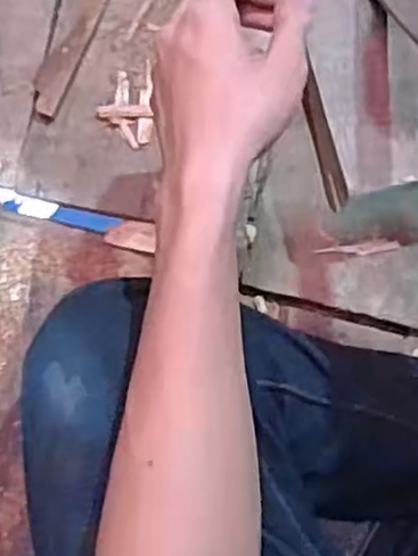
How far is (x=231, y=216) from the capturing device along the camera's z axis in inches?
14.63

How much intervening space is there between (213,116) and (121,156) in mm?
242

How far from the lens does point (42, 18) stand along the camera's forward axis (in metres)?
0.617

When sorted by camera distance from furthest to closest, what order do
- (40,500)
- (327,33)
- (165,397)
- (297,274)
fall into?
1. (297,274)
2. (327,33)
3. (40,500)
4. (165,397)

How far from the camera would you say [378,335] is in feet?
1.909

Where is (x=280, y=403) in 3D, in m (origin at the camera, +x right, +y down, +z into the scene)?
(0.040, 0.070, 0.439)

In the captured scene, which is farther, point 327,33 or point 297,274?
point 297,274

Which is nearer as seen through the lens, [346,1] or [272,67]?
[272,67]

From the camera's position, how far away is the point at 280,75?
1.266 feet

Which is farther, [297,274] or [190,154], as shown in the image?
[297,274]

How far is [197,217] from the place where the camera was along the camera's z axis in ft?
1.207

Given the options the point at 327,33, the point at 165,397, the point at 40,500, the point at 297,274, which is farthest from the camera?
the point at 297,274

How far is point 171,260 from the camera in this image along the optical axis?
37.2 cm

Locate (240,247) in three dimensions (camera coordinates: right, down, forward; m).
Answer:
(0.024, -0.023, 0.591)

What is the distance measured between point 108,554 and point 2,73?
41.2cm

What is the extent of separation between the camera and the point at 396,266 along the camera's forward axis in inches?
22.96

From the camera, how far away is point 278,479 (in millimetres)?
437

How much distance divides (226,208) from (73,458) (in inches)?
6.09

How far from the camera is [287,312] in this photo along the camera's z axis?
0.587m

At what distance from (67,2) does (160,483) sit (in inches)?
16.42

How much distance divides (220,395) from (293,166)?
27.5cm

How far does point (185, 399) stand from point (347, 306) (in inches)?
9.80

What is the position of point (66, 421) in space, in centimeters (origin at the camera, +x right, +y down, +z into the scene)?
(-7.5, 7.6, 40.7)
